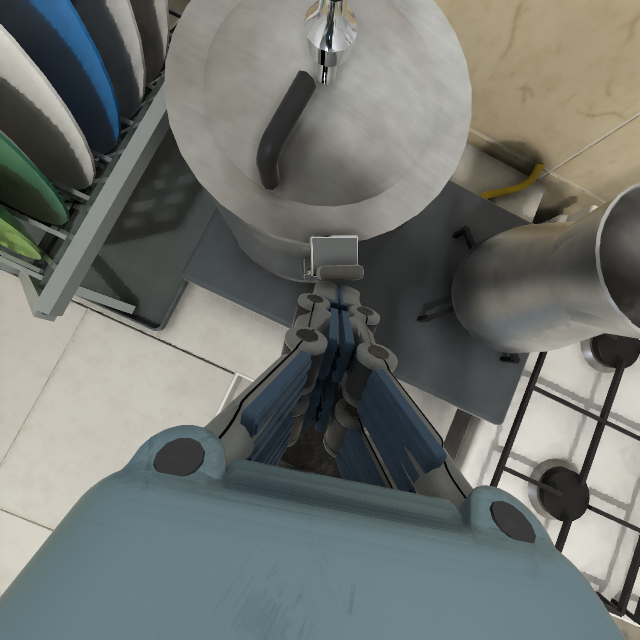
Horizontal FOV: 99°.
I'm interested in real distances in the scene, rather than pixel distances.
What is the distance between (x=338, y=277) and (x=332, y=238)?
32 millimetres

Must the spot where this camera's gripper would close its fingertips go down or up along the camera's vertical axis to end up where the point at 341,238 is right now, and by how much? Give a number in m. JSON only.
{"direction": "up", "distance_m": 0.057}

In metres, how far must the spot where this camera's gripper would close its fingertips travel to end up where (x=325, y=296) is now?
0.026

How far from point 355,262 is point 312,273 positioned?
0.089 feet

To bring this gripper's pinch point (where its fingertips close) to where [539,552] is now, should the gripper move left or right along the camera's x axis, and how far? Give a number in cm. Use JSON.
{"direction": "right", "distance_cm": 3.3}

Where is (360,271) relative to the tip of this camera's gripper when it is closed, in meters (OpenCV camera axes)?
(0.017, -0.034, -0.004)

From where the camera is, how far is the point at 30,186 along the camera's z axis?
26.7 centimetres

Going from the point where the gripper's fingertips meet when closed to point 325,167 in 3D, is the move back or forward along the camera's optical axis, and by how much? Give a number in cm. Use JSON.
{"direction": "forward", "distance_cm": 2.0}

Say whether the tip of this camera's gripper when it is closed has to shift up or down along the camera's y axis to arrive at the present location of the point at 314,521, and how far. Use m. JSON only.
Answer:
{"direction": "down", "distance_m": 0.022}

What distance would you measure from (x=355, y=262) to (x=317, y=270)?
0.084ft

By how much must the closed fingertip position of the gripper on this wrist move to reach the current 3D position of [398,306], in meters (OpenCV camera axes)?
(0.098, -0.026, 0.207)

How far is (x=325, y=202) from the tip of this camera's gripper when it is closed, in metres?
0.087

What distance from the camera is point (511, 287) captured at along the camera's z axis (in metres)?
0.247

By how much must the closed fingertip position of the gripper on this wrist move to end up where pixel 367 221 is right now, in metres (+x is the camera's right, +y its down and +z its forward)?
(0.027, -0.072, 0.028)

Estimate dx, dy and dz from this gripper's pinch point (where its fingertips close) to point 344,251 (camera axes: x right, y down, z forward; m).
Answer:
(0.011, -0.049, 0.016)

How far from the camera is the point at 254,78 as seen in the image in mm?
165

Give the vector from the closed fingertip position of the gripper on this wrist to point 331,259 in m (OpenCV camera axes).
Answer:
(0.003, -0.045, 0.016)

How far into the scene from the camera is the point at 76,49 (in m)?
0.217

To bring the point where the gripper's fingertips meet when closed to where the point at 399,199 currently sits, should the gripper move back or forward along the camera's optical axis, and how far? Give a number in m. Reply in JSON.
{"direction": "forward", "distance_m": 0.030}

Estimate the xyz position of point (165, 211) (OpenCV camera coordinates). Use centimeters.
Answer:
(-23.8, -16.7, 42.2)
